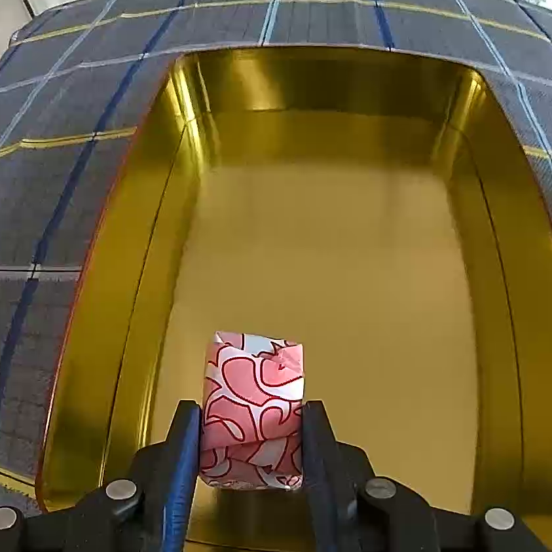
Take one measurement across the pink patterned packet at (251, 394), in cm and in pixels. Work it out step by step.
Actual span ≈ 4.8 cm
Opposite edges: (250, 489), (253, 335)
Span in pixels = √((253 − 250)² + (489 − 335)²) = 154 px
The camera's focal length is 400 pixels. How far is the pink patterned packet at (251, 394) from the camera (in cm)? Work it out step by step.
Depth = focal length × actual span ÷ span in pixels = 400 × 4.8 ÷ 154 = 12.5 cm
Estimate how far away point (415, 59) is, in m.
0.176
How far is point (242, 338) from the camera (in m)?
0.126
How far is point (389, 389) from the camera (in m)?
0.156
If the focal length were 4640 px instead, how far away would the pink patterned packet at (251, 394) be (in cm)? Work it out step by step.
Depth = focal length × actual span ÷ span in pixels = 4640 × 4.8 ÷ 154 = 144.6 cm
